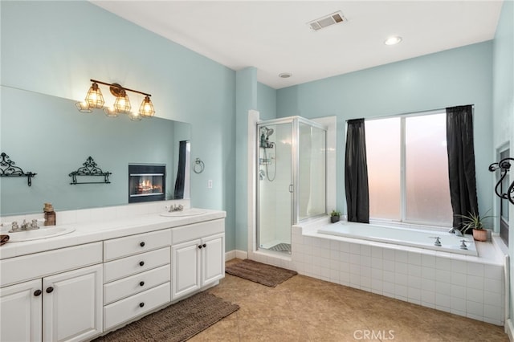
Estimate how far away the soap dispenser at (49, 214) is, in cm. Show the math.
Edges: (48, 202), (50, 225)
Real span ≈ 18.2 cm
Apparent span = √((50 - 48)² + (225 - 202)²) = 23 px
Focal length ≈ 270 px
Depth = focal length × real span / apparent span = 270 × 18.2 / 23 = 213.7 cm
